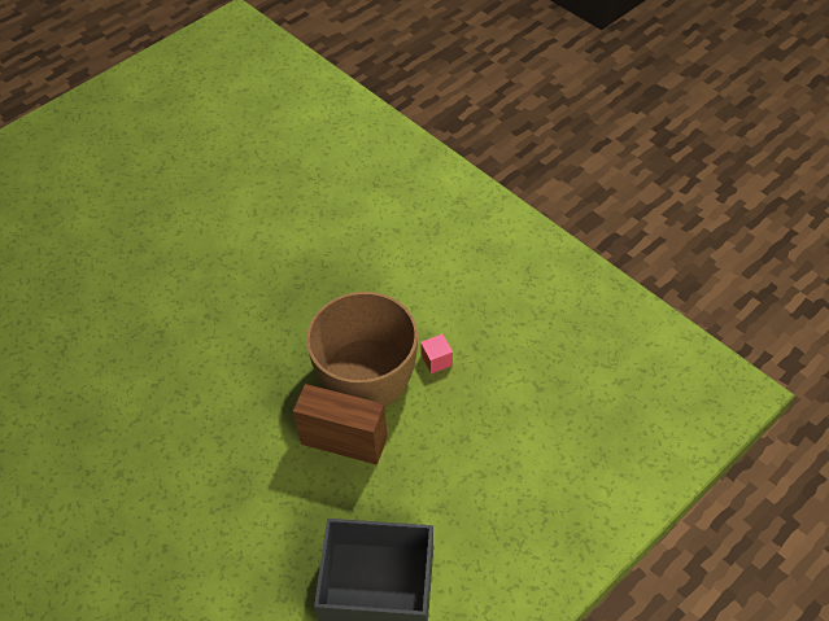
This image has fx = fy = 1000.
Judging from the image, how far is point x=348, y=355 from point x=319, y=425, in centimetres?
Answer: 11.5
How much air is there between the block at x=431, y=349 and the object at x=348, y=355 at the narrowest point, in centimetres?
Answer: 1.1
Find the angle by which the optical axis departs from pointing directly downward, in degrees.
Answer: 37
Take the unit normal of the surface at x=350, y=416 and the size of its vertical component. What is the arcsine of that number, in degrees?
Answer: 90
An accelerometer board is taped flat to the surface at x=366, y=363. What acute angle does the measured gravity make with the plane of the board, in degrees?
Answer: 90
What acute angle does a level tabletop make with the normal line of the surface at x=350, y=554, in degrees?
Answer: 90
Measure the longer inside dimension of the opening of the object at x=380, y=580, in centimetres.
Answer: 8.6
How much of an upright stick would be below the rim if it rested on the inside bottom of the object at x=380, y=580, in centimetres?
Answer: 4.6
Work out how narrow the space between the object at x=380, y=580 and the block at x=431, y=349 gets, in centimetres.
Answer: 18.6
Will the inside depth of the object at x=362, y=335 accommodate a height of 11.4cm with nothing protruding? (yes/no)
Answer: no
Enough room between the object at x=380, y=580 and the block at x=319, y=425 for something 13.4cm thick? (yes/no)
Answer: no
